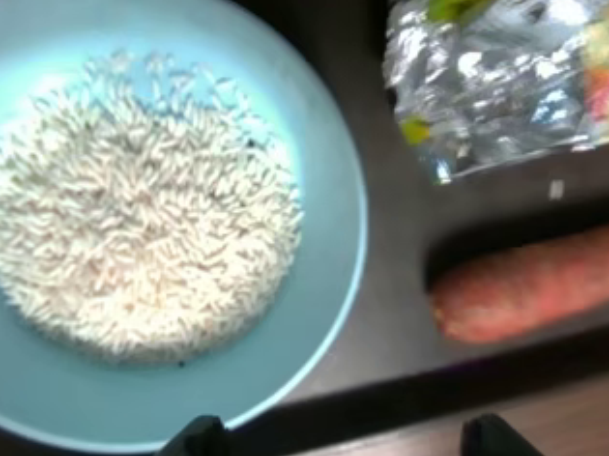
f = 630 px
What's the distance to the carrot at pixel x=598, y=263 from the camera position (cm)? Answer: It's about 19.5 cm away.
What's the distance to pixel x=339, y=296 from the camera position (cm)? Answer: It's about 17.0 cm away.
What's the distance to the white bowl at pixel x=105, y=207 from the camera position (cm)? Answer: It's about 18.8 cm away.
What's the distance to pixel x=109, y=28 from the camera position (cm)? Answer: It's about 16.9 cm away.
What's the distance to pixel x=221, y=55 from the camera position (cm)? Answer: It's about 17.4 cm away.
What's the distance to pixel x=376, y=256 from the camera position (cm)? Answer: It's about 21.2 cm away.
